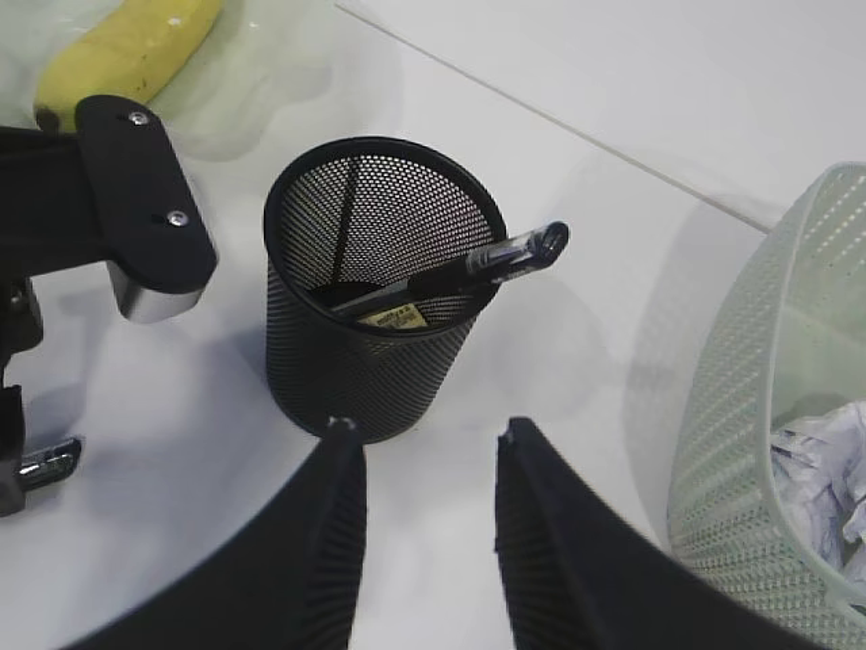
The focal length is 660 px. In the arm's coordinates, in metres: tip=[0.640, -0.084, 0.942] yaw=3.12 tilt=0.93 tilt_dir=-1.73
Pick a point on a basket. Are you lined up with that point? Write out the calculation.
Basket: at (751, 393)
Where the gripper would land if it went straight down: (349, 558)
Offset right in the picture ≈ 0.137 m
Offset up in the picture ≈ 0.047 m
Picture right, in the arm's axes = (cos(yaw), sin(yaw)) = (cos(3.12), sin(3.12)) = (-1.000, 0.022)
Picture up, in the arm's axes = (-sin(yaw), cos(yaw)) = (-0.022, -1.000)
Move = offset right × picture right + offset up × picture up = 0.137 × (-1.000, 0.022) + 0.047 × (-0.022, -1.000) = (-0.138, -0.044) m
Target = tip + move = (0.640, -0.084) + (-0.138, -0.044) = (0.502, -0.128) m
Distance to move = √((-0.138)² + (-0.044)²) = 0.145 m
Lined up (within 0.02 m)? 0.145 ≥ 0.02, so no
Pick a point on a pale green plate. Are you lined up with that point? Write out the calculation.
Pale green plate: at (259, 81)
Where the gripper would land if it went straight down: (349, 558)
Offset right in the picture ≈ -0.061 m
Offset up in the picture ≈ 0.259 m
Picture right, in the arm's axes = (cos(yaw), sin(yaw)) = (cos(3.12), sin(3.12)) = (-1.000, 0.022)
Picture up, in the arm's axes = (-sin(yaw), cos(yaw)) = (-0.022, -1.000)
Move = offset right × picture right + offset up × picture up = -0.061 × (-1.000, 0.022) + 0.259 × (-0.022, -1.000) = (0.055, -0.260) m
Target = tip + move = (0.640, -0.084) + (0.055, -0.260) = (0.695, -0.344) m
Distance to move = √(0.055² + (-0.260)²) = 0.266 m
Lined up (within 0.02 m)? 0.266 ≥ 0.02, so no
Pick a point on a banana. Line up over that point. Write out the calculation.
Banana: at (129, 46)
Where the gripper would land if it went straight down: (349, 558)
Offset right in the picture ≈ -0.119 m
Offset up in the picture ≈ 0.232 m
Picture right, in the arm's axes = (cos(yaw), sin(yaw)) = (cos(3.12), sin(3.12)) = (-1.000, 0.022)
Picture up, in the arm's axes = (-sin(yaw), cos(yaw)) = (-0.022, -1.000)
Move = offset right × picture right + offset up × picture up = -0.119 × (-1.000, 0.022) + 0.232 × (-0.022, -1.000) = (0.114, -0.235) m
Target = tip + move = (0.640, -0.084) + (0.114, -0.235) = (0.754, -0.319) m
Distance to move = √(0.114² + (-0.235)²) = 0.261 m
Lined up before moving (within 0.02 m)? 0.261 ≥ 0.02, so no
